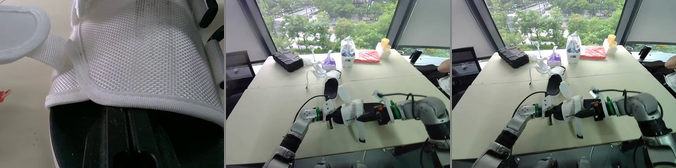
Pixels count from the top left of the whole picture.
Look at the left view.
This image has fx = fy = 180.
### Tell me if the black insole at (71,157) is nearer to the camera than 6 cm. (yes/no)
no

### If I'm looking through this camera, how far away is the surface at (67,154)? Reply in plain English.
The surface at (67,154) sits about 9 cm away.

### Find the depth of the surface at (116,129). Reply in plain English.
The surface at (116,129) sits about 6 cm away.

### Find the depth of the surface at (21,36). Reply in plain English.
Depth: 9 cm.

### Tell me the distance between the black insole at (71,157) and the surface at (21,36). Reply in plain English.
The distance is about 7 cm.

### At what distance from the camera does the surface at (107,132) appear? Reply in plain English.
6 cm or so.

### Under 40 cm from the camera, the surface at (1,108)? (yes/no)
yes

